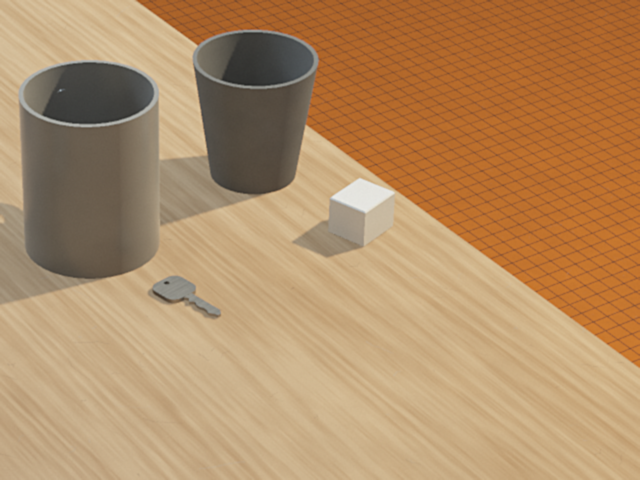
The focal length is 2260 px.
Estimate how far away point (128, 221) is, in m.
1.468
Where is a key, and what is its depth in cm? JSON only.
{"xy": [182, 292], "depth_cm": 146.5}
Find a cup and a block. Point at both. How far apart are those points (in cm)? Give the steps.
Cup: at (254, 116), depth ≈ 153.4 cm
Block: at (361, 212), depth ≈ 151.2 cm
Offset across the image ≈ 9.8 cm
Depth offset = 153.4 - 151.2 = 2.2 cm
Total distance = √(offset across the image² + depth offset²) = √(9.8² + 2.2²) = 10.0 cm
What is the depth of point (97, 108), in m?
1.512
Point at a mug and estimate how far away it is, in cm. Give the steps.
Location: (90, 168)
Opposite edges: (88, 60), (90, 278)
Apparent size = √((90 - 88)² + (278 - 60)²) = 218 px
Actual size ≈ 14.5 cm
Distance = focal length · actual size / apparent size = 2260 · 14.5 / 218 = 150.3 cm
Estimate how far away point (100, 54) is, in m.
1.749
